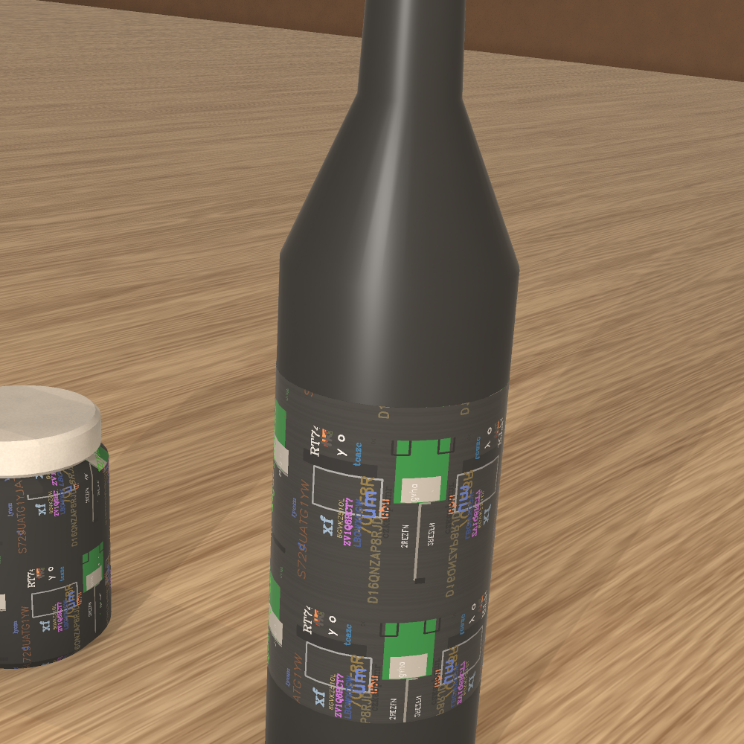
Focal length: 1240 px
1. Depth check: which is nearer the camera, the surface at (349,528) or the surface at (263,625)?
The surface at (349,528)
2. whether the surface at (365,187) is farther from the viewer than the surface at (621,508)
Reply YES or NO.
NO
3. Depth reading at the surface at (120,486) (cm)?
66.2 centimeters
4. In three-dimensional space, how far apart are the surface at (27,204) and the surface at (263,625) (cm)?
90.5 centimeters
